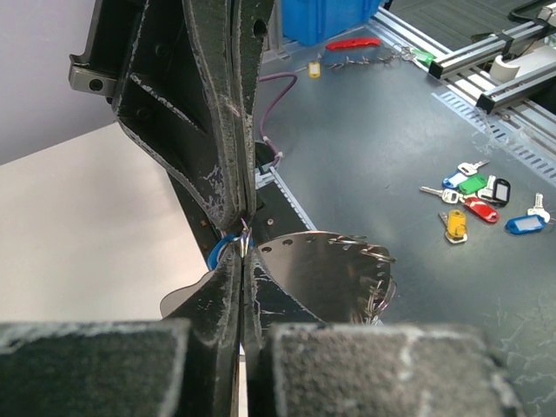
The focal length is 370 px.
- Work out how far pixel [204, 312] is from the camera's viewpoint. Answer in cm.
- 8.3 centimeters from the camera.
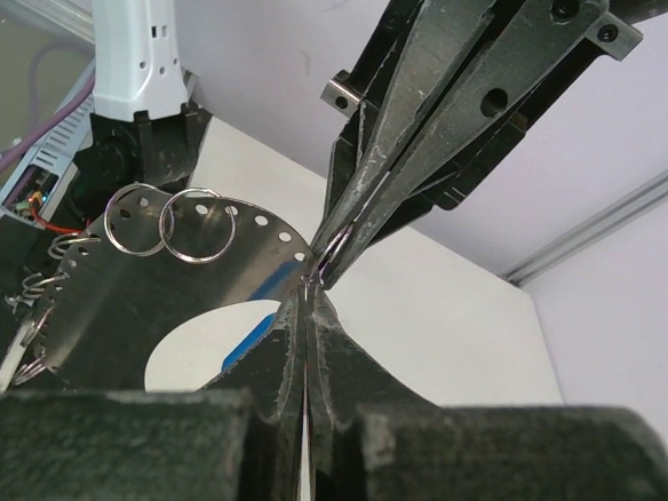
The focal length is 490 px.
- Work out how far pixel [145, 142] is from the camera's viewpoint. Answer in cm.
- 39.3 centimeters from the camera.
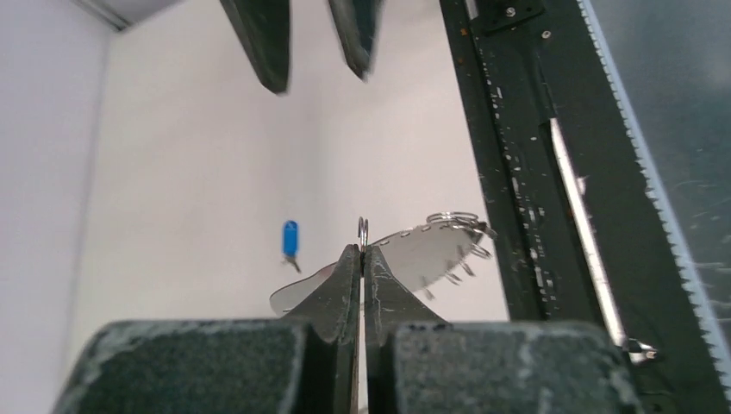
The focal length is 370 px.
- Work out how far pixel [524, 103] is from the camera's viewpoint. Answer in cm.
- 42.4 centimeters from the camera.
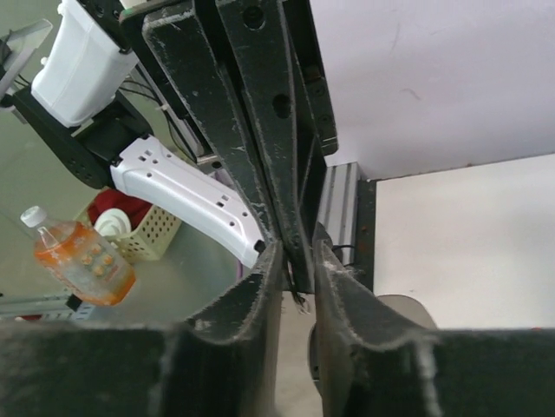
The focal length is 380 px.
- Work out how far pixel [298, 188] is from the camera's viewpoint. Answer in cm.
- 16.3 centimeters from the camera.
